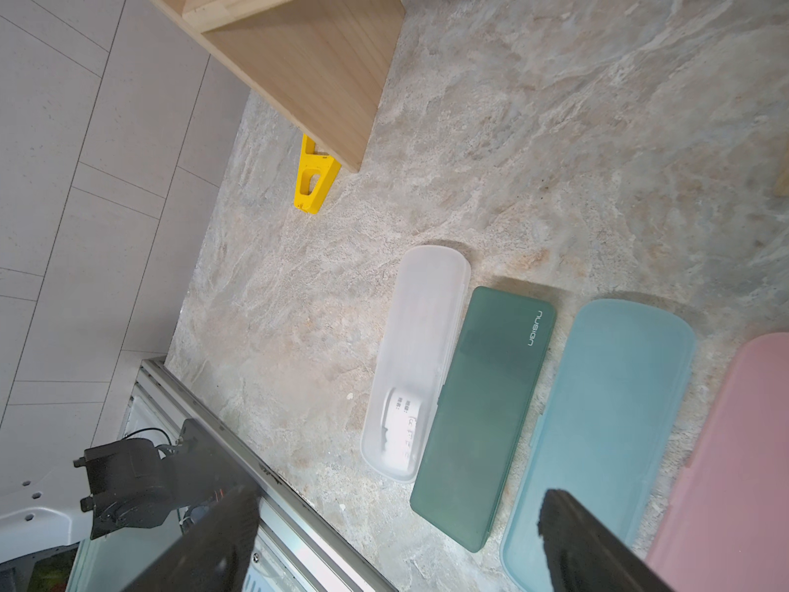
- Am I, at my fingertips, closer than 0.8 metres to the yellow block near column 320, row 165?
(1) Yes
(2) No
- 1
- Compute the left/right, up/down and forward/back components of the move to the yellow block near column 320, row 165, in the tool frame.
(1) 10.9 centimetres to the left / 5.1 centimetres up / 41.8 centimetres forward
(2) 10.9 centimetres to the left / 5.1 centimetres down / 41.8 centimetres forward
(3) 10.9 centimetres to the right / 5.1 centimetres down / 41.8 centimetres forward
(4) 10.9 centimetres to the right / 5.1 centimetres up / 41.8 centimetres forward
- 1
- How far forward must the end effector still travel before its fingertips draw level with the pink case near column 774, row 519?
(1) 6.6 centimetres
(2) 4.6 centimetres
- 1
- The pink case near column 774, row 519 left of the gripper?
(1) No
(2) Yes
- 1
